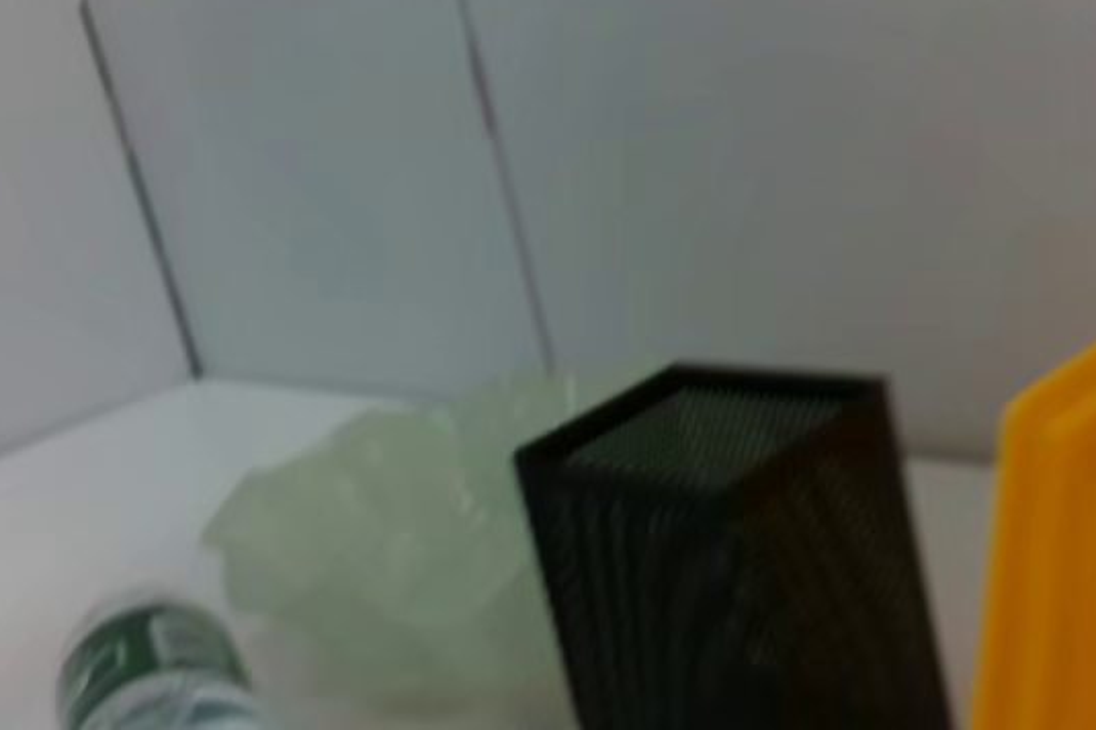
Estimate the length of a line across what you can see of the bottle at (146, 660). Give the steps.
Actual size ≈ 5.9 cm
Edges: (64, 660), (242, 660)
Apparent size = 242 − 64 = 178 px
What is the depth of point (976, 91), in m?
0.468
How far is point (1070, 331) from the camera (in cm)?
47.1
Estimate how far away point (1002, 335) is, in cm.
49.0
